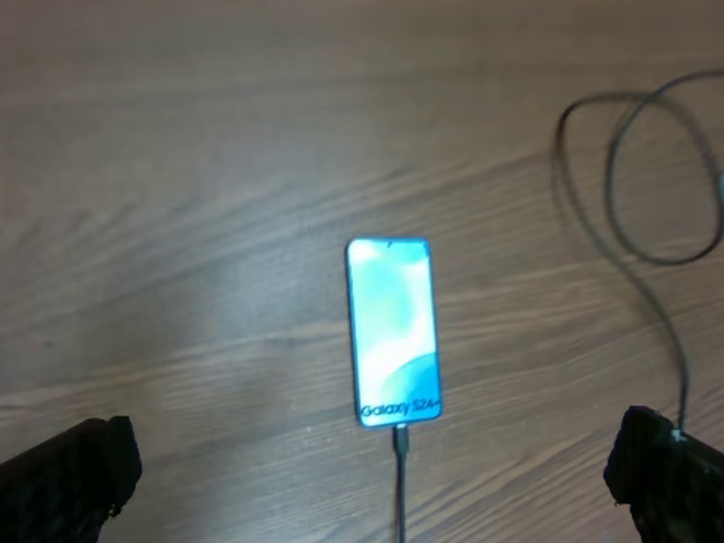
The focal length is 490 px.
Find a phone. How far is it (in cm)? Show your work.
Pixel: (388, 261)
Opposite edges: (388, 238), (400, 423)
Apparent size = √((400 − 388)² + (423 − 238)²) = 185 px
True size ≈ 15.8 cm
Distance from the camera = focal length × true size / apparent size = 490 × 15.8 / 185 = 41.8 cm
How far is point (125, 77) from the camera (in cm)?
38.8
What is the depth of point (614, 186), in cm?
52.2
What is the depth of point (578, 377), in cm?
48.0
